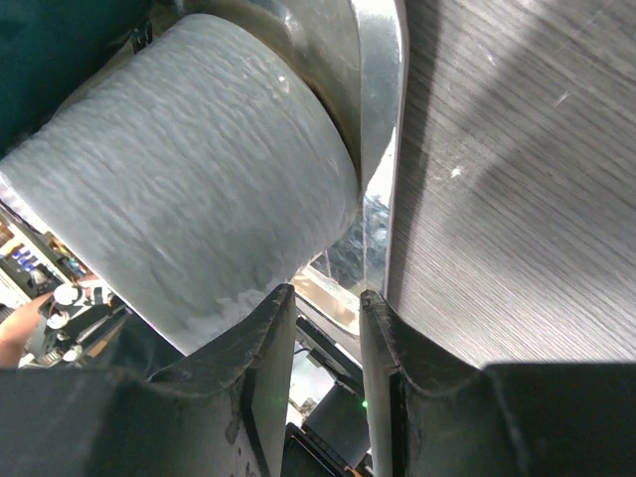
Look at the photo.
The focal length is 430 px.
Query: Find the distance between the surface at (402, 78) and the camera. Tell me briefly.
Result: Looks like 11cm.
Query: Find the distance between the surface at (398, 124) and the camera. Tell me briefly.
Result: Looks like 12cm.
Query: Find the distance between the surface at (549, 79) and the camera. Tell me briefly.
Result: Looks like 8cm.
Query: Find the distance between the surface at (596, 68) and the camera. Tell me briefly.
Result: Looks like 8cm.
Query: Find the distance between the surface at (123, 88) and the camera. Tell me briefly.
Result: Looks like 13cm.
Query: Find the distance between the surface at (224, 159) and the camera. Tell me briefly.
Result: Looks like 12cm.
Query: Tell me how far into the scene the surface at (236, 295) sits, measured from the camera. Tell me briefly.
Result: Estimated at 13cm.
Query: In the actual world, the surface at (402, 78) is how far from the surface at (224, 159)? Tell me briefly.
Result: About 5cm apart.
